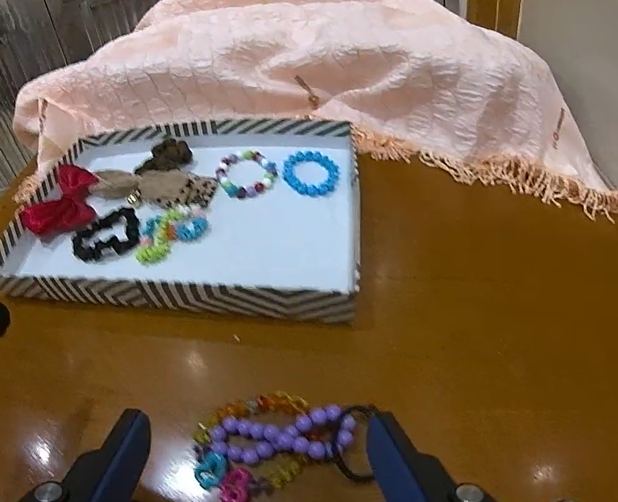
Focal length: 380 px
The spot at [223, 321] and the round table located at [489, 359] sit about 19.0 centimeters from each other.
Seen from the camera, the spot at [408, 26] lies at a depth of 40.2 centimeters.
The distance separating the spot at [89, 305] and the spot at [236, 490] is roughly 19.4 centimeters.
Relative to the camera, the round table located at [489, 359] sits at a depth of 23.5 centimeters.
The spot at [417, 178] sits 38.0 centimeters from the camera.
The distance from the camera to the spot at [179, 74] comes out to 40.6 centimeters.
The depth of the spot at [223, 321] exceeds that of the spot at [236, 490] by 8.6 centimeters.
